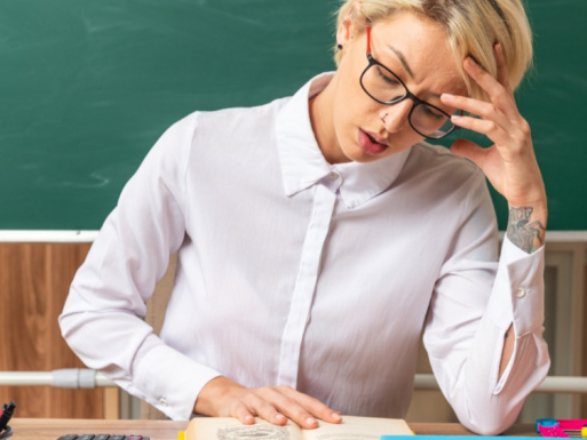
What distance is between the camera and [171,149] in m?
1.56

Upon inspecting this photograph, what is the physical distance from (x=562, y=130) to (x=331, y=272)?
0.89 m

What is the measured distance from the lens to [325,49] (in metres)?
2.11

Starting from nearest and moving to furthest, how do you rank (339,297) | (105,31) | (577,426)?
(577,426)
(339,297)
(105,31)

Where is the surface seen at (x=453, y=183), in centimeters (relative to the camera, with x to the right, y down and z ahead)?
(26, -6, 152)

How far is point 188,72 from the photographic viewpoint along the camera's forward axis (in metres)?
2.09

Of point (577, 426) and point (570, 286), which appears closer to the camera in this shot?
point (577, 426)

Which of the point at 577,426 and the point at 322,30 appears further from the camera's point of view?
the point at 322,30

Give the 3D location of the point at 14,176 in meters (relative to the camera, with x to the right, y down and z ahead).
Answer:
(-0.64, -0.10, 2.09)

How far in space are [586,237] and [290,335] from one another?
3.16 feet

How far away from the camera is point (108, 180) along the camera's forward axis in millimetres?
2109

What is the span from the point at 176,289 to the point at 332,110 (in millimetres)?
417

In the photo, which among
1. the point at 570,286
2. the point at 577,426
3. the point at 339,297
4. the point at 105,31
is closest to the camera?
the point at 577,426

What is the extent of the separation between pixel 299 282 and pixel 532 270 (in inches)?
15.5

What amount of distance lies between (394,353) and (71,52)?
3.45 ft

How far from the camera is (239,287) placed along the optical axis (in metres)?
1.51

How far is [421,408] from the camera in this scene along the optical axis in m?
2.88

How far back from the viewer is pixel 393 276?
1.48 metres

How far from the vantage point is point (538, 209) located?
129cm

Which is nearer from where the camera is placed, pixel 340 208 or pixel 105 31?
pixel 340 208

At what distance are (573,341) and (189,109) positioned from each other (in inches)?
50.4

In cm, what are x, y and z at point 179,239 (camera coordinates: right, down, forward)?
(-20, 3, 160)

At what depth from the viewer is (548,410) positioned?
9.18 feet
